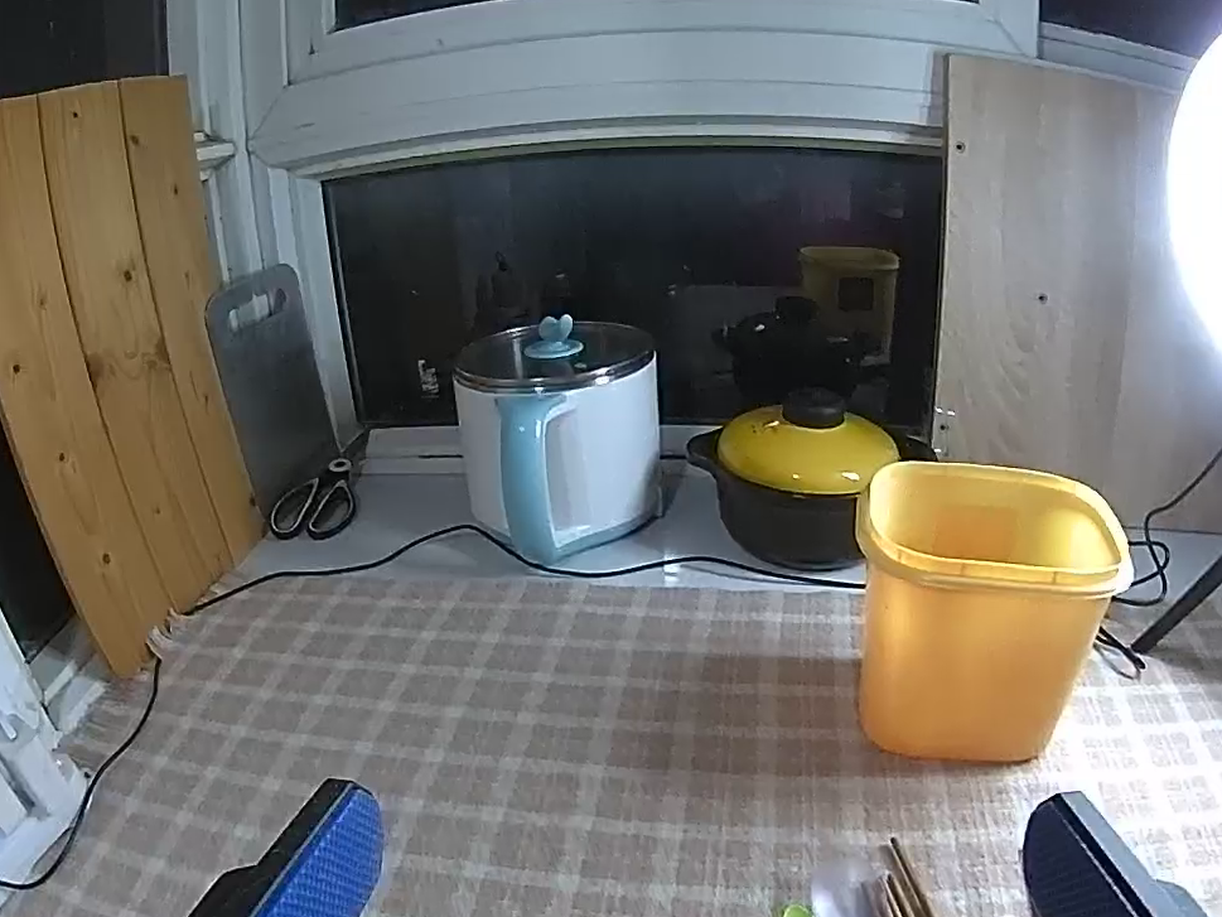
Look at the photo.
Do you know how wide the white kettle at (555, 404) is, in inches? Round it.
It's about 6 inches across.
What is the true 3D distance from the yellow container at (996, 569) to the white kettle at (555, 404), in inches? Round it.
Somewhere around 13 inches.
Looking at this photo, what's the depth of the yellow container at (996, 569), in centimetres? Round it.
Maybe 34 centimetres.
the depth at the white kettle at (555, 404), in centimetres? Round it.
Somewhere near 54 centimetres.
